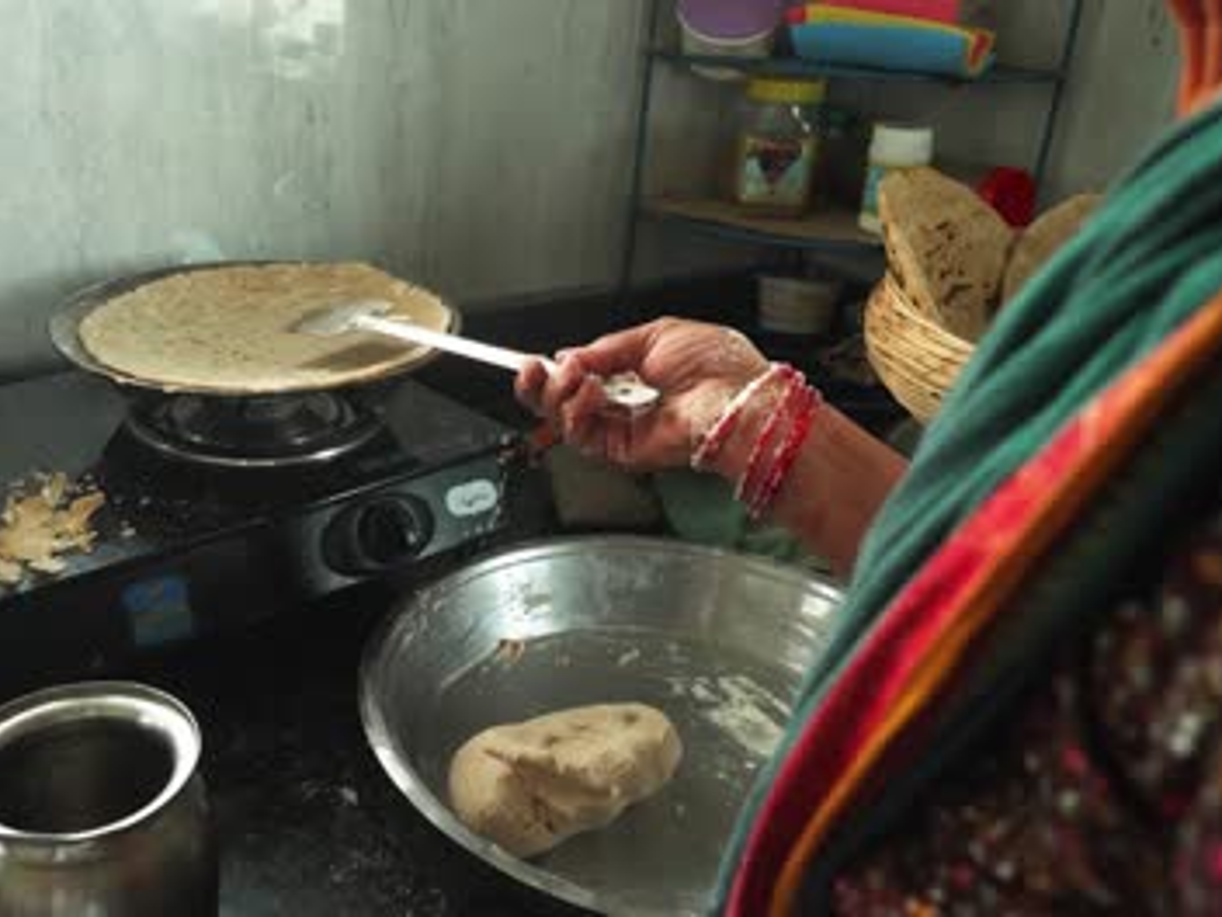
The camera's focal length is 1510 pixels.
Input: What distance separates the dough ball at (560, 772) from the camera?
Output: 80.3 cm
Input: Hey, how wide's the dough ball at (560, 772)?
Output: 6.4 cm
Input: Do you think the red bangle at (765, 439) or the jar with lid at (779, 144) is closer to the camera?
Output: the red bangle
Input: How much distance lies between the flatbread on stove at (255, 328) and the dough ball at (560, 772), point to point?
Output: 35.0 cm
